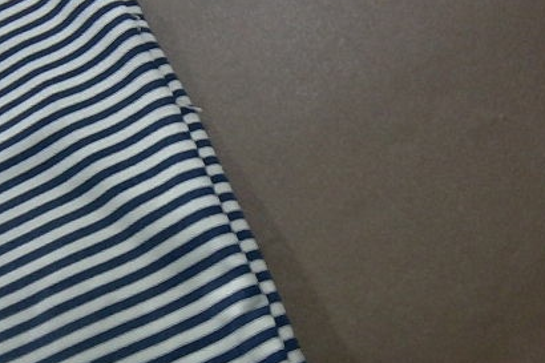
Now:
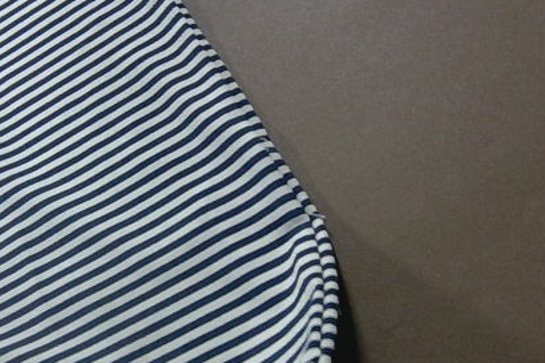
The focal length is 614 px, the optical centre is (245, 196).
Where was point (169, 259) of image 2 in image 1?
[9, 156]
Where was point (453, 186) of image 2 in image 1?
[355, 80]
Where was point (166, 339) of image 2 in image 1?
out of view
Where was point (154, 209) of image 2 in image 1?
out of view
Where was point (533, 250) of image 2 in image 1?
[442, 154]
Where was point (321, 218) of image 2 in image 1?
[196, 111]
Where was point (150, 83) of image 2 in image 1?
out of view
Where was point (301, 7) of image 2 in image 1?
out of view
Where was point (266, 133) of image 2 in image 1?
[142, 14]
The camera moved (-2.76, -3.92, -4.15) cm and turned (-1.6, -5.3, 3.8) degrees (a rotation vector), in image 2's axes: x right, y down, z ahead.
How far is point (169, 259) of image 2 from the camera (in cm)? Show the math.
In image 1: (9, 156)
Lens distortion: small
With the camera's turn undone = (9, 156) rotated by (1.6, 5.3, -3.8) degrees = (69, 154)
Disparity in y = 154 − 259 = -105 px
Pixels from centre = 154 − 196 = -42 px
Depth = (focal length × move down − pixels from centre × move ahead) / disparity = (614 × (-3.92) − (-42) × (-4.15)) / (-105) = (-2406.88 − 174.3) / (-105) = -2581.18 / (-105) = 24.6 cm
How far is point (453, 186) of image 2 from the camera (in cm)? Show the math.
In image 1: (355, 80)
Lens distortion: small
With the camera's turn undone = (355, 80) rotated by (1.6, 5.3, -3.8) degrees = (407, 50)
Disparity in y = 50 − 186 = -136 px
Pixels from centre = 50 − 196 = -146 px
Depth = (focal length × move down − pixels from centre × move ahead) / disparity = (614 × (-3.92) − (-146) × (-4.15)) / (-136) = (-2406.88 − 605.9) / (-136) = -3012.78 / (-136) = 22.2 cm
